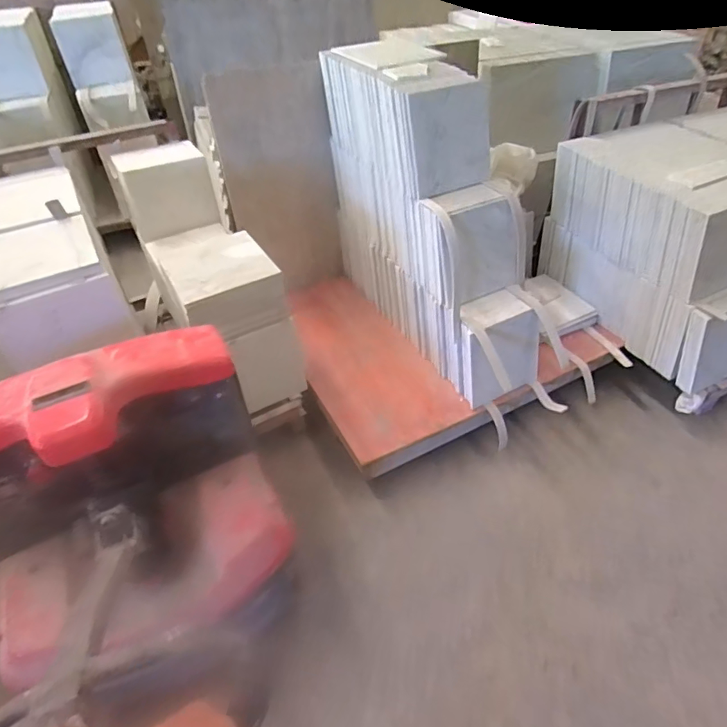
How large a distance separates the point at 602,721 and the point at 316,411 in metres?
1.25

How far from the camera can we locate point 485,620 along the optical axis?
4.611ft

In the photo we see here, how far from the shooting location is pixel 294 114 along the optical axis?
1.95 metres

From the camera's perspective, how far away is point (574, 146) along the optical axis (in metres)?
2.08

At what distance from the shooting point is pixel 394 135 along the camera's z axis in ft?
5.39

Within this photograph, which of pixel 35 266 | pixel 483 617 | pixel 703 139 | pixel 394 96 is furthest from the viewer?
pixel 703 139

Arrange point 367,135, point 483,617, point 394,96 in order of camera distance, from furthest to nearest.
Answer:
point 367,135
point 394,96
point 483,617

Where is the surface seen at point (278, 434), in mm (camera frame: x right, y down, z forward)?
(-313, 261, 1774)

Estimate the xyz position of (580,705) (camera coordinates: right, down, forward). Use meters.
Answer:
(0.581, 0.915, 1.290)

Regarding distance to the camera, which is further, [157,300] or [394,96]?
[157,300]

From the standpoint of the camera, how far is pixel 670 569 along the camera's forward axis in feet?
5.27

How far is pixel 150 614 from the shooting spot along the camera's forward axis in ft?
3.18

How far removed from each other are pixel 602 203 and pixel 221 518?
1.90 m

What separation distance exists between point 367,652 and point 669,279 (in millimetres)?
1687

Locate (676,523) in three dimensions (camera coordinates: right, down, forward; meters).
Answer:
(1.116, 0.571, 1.719)

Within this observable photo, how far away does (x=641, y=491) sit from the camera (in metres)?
1.81

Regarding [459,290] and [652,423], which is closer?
[459,290]

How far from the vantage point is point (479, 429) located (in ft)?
5.91

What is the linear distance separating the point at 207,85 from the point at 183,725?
1951 mm

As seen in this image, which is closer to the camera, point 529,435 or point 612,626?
point 612,626

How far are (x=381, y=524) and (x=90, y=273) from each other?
1.13m

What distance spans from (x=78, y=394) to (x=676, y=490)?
77.84 inches

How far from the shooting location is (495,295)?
1771 mm
